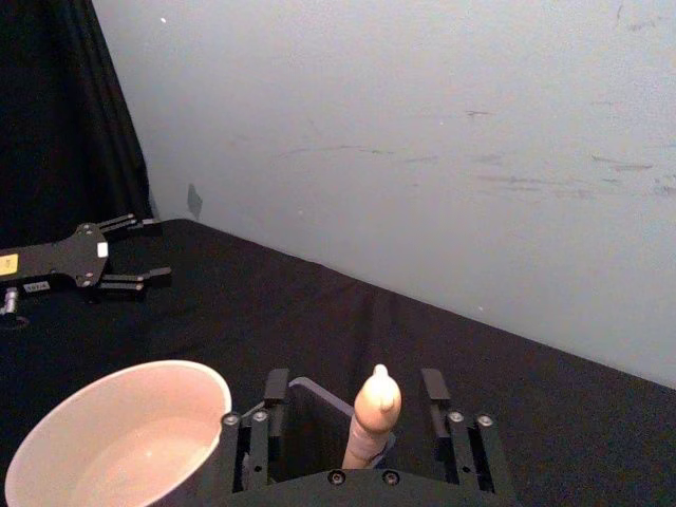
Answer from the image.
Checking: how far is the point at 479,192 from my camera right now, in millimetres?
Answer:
409 mm.
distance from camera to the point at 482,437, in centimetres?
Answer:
12.9 cm.
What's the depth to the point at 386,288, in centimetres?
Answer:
55.2 cm.
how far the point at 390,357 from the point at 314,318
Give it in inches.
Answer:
4.5 in.
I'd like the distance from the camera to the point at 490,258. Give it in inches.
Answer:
16.8 in.
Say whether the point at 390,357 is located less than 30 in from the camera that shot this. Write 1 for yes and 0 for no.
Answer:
1
